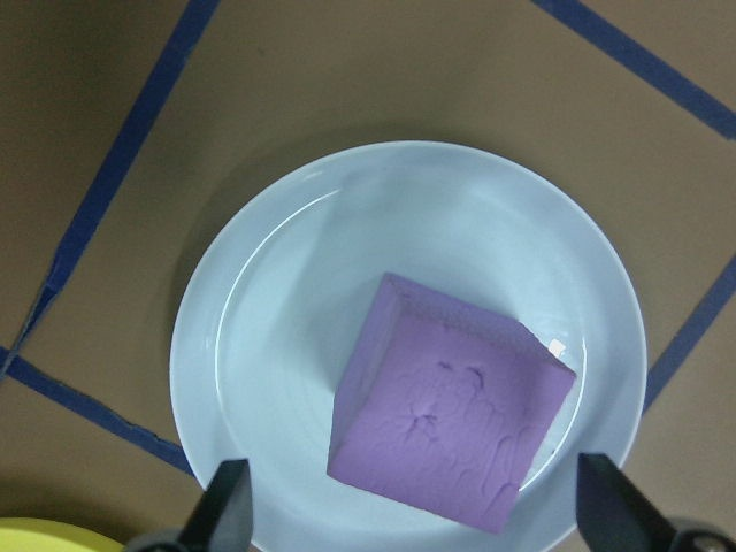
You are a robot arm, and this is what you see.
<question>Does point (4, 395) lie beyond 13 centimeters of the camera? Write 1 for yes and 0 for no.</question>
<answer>1</answer>
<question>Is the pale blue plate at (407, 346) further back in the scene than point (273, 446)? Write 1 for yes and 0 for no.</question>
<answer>0</answer>
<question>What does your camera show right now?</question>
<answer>A purple block with a dented face sits on a pale blue plate, on a brown surface marked with blue tape, with two dark gripper fingers at the bottom and something yellow in the corner.</answer>
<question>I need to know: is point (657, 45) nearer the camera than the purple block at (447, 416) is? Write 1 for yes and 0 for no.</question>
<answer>0</answer>
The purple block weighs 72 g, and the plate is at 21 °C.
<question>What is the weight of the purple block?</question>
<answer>72 g.</answer>
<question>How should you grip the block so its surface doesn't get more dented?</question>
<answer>Gently, by two opposite sides.</answer>
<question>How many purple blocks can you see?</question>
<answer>Just one.</answer>
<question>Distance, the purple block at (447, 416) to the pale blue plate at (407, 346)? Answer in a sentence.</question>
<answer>That's roughly 2.6 centimeters.</answer>
